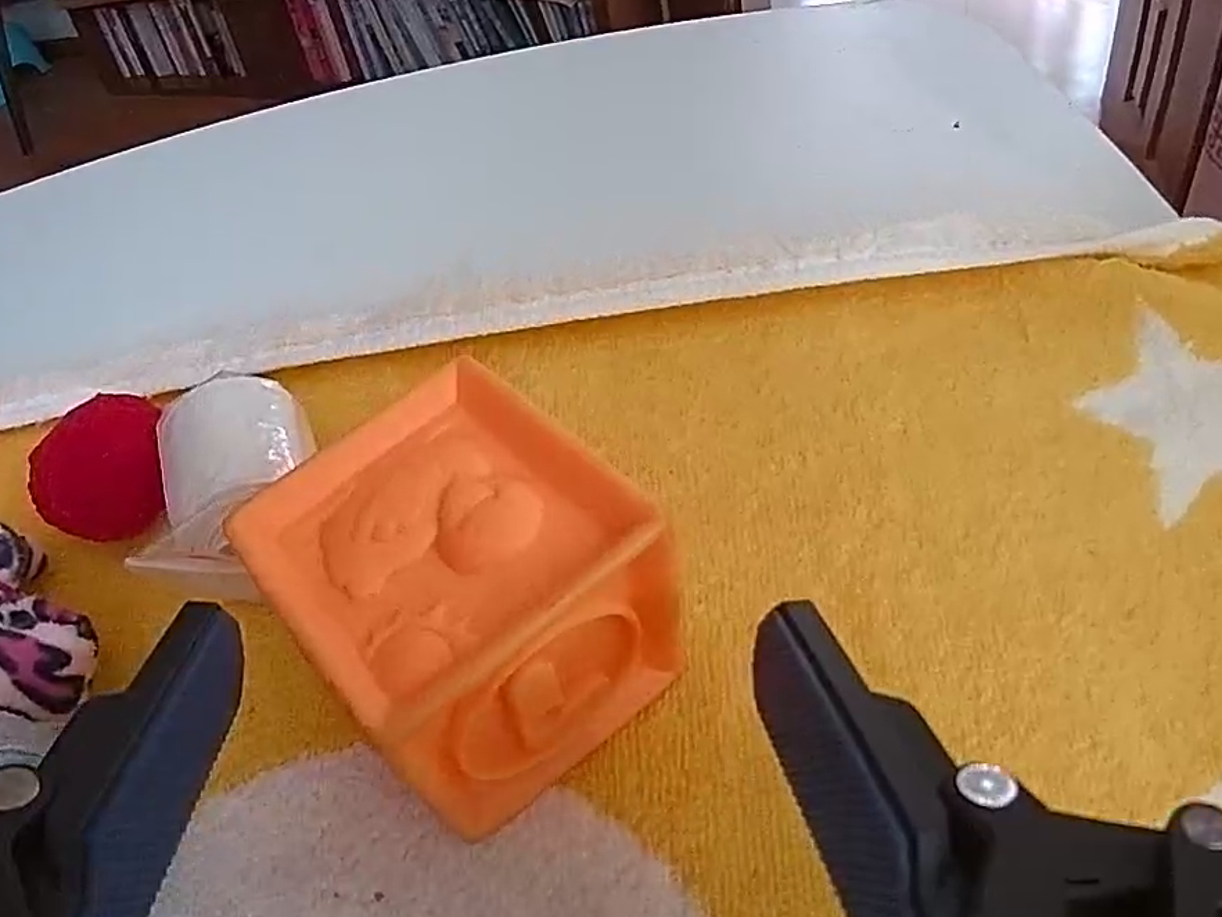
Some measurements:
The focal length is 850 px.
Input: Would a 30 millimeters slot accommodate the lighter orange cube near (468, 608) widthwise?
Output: nope
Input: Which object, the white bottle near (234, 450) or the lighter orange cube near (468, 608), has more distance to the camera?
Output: white bottle
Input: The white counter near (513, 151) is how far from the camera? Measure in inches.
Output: 11.9
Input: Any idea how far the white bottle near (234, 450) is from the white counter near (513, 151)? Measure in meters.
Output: 0.174
